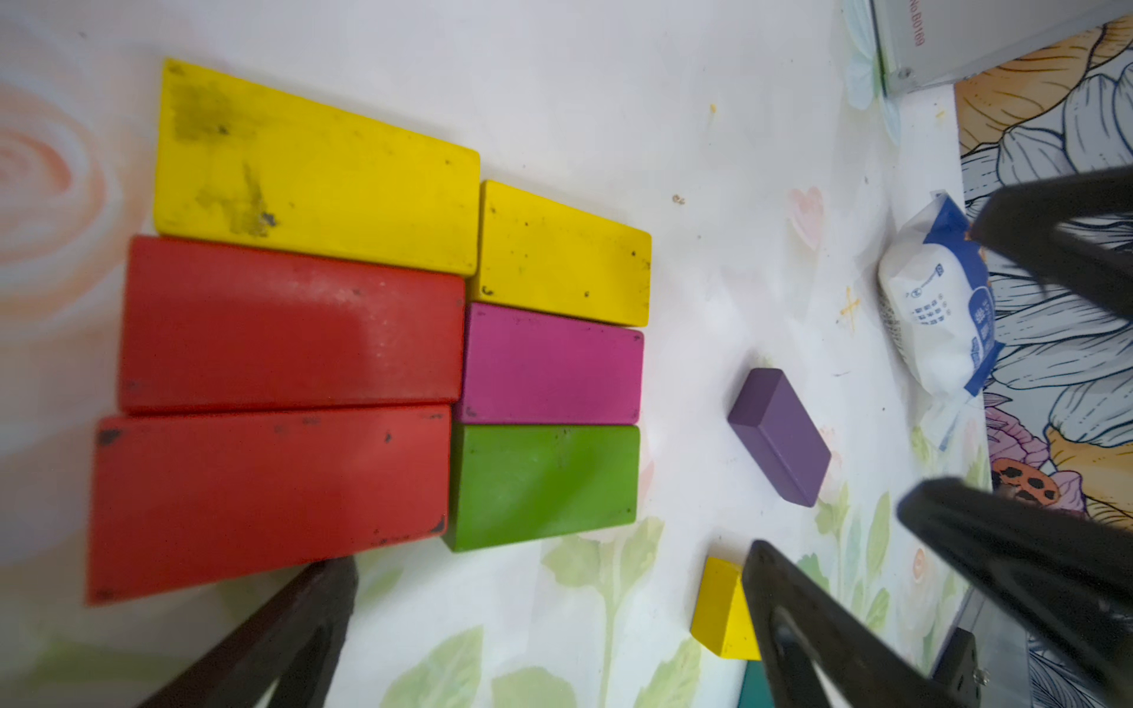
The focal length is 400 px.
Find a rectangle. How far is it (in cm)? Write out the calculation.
Pixel: (230, 495)
Opposite edges: (264, 413), (270, 568)
Span in the image = sqrt((270 - 264)^2 + (568 - 413)^2) = 155 px
True span ≈ 2.9 cm
Distance = focal length * true span / span in the image = 400 * 2.9 / 155 = 7.5 cm
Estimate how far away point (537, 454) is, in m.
0.11
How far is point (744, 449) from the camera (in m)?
0.18
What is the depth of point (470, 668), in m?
0.11
